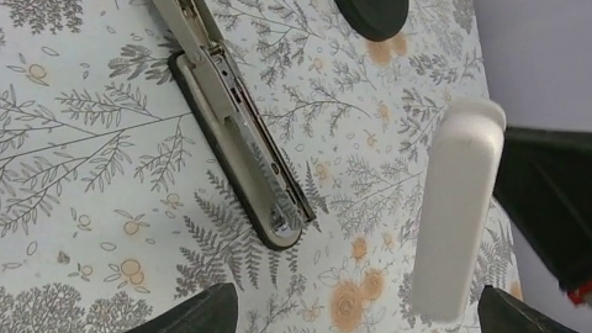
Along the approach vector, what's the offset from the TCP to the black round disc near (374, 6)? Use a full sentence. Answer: Ignoring sideways offset, the black round disc near (374, 6) is ahead of the fingertips along the gripper's pointing direction by 387 mm.
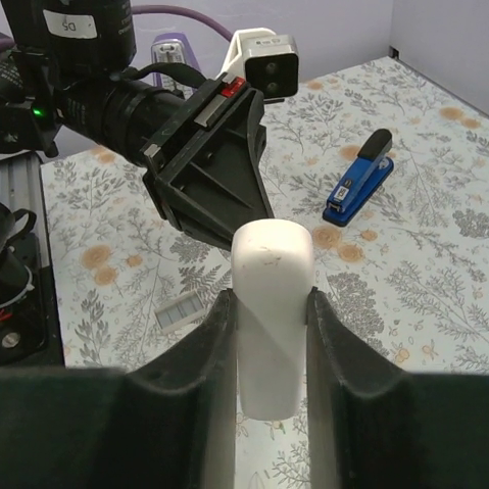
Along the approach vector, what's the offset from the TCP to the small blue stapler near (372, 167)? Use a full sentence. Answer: Ignoring sideways offset, the small blue stapler near (372, 167) is ahead of the fingertips along the gripper's pointing direction by 351 mm.
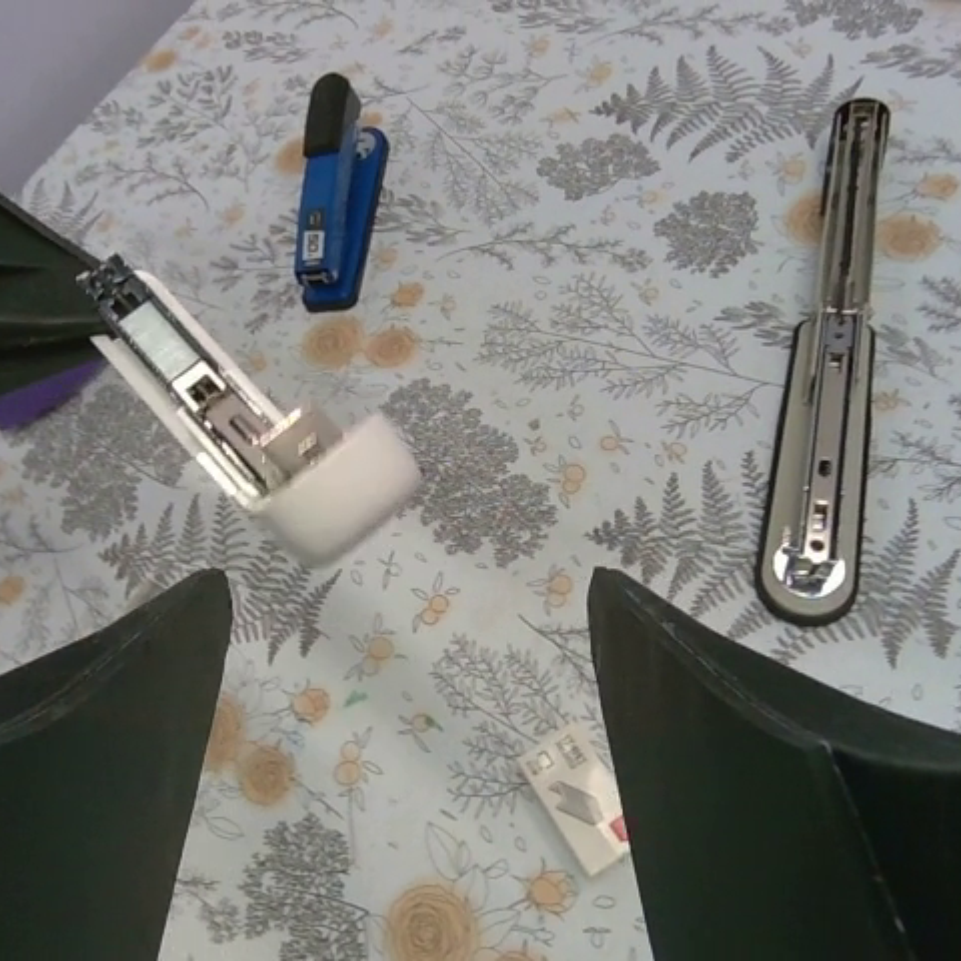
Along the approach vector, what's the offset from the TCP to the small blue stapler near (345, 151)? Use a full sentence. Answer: Ignoring sideways offset, the small blue stapler near (345, 151) is ahead of the fingertips along the gripper's pointing direction by 403 mm.
